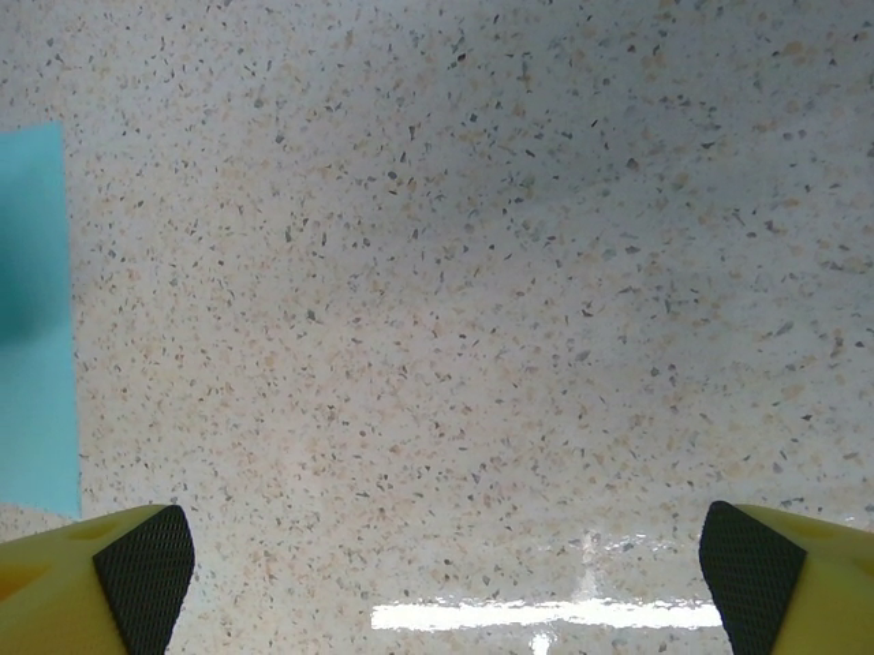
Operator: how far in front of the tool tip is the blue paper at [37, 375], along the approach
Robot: About 159 mm.
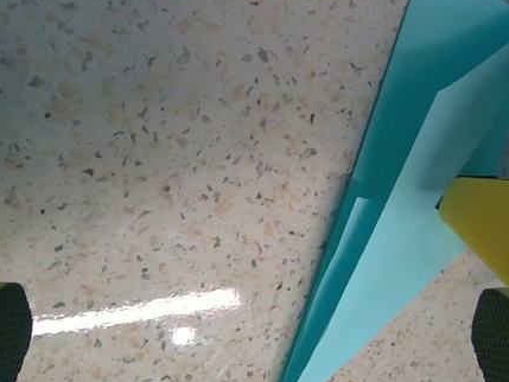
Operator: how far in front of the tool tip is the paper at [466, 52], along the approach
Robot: About 128 mm.
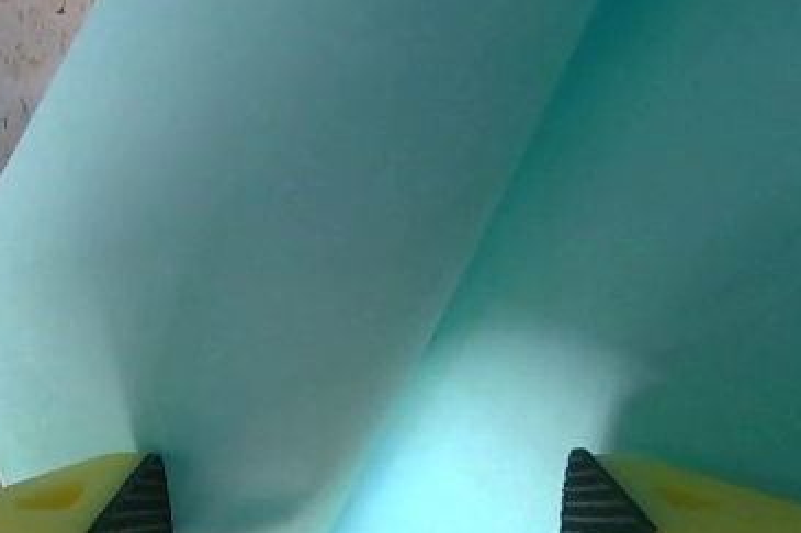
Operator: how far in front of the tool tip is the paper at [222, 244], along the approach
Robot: About 14 mm.
